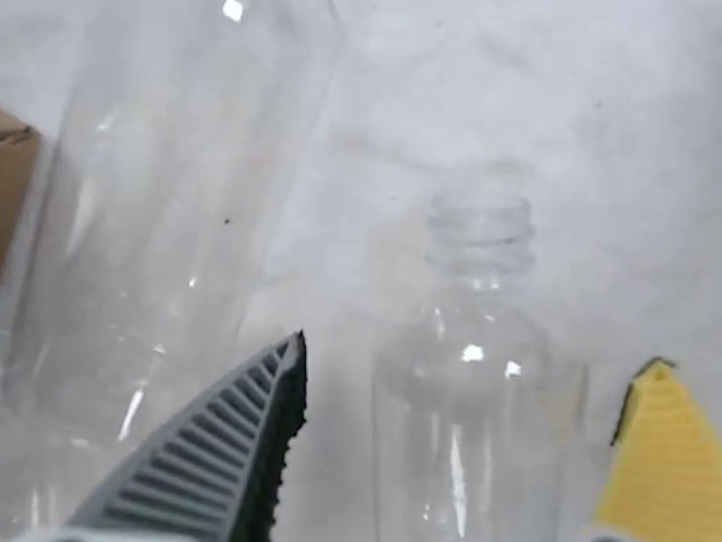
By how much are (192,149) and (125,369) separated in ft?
0.210

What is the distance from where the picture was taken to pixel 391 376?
0.144m

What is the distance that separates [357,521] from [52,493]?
0.306 ft

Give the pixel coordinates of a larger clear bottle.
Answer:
(160, 212)

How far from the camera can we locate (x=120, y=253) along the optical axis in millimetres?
144

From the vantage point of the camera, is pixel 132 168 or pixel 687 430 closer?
pixel 687 430

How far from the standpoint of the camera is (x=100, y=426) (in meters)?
0.161

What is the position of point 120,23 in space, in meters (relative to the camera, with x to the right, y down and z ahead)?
(-0.055, -0.057, 0.130)

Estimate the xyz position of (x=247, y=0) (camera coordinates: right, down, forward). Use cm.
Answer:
(-2.5, -5.9, 12.4)

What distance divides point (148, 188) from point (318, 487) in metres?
0.091

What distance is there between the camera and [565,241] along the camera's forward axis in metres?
0.131

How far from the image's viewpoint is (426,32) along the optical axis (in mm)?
121

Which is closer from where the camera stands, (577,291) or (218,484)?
(218,484)

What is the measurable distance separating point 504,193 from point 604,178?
0.021 metres

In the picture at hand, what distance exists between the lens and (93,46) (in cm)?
13.3

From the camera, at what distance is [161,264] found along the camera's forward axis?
0.143m

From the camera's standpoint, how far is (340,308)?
0.141 meters

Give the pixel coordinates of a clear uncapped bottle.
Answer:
[480,276]
